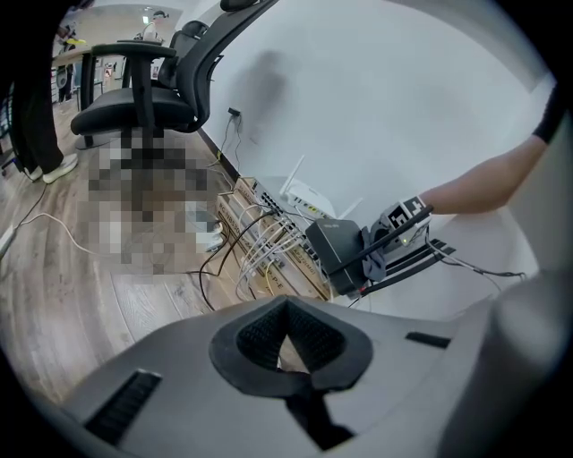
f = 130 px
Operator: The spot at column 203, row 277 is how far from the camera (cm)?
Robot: 44.8 cm
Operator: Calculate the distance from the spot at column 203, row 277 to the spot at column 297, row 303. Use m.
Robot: 0.492 m
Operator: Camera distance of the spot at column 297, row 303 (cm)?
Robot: 9.4 cm
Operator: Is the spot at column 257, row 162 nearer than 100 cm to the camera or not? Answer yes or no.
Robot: yes
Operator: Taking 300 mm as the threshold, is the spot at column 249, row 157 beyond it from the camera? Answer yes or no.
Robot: yes
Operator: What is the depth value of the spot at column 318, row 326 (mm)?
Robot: 70 mm
